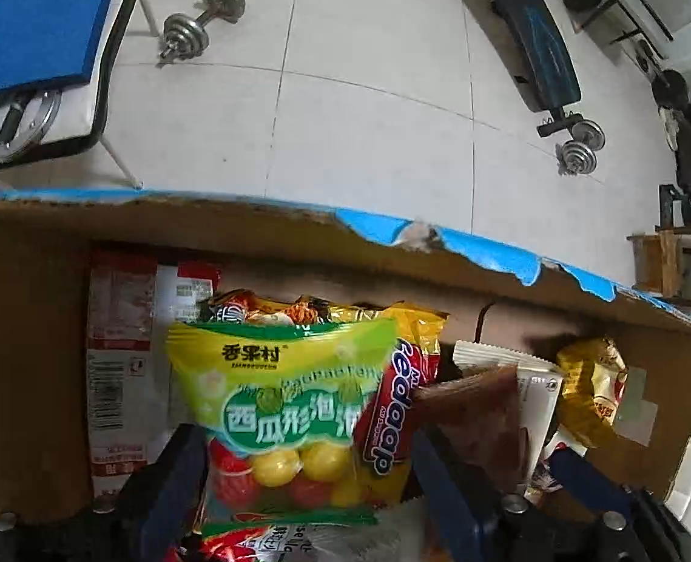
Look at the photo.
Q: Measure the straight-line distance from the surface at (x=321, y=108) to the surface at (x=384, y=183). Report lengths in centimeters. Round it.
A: 26 centimeters
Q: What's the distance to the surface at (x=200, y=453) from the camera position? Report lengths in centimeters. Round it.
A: 10 centimeters
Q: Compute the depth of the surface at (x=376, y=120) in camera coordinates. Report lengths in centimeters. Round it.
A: 96 centimeters
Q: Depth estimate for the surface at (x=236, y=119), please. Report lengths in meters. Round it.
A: 0.84 meters
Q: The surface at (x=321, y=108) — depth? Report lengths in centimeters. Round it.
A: 91 centimeters
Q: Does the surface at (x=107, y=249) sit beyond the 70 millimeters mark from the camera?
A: yes
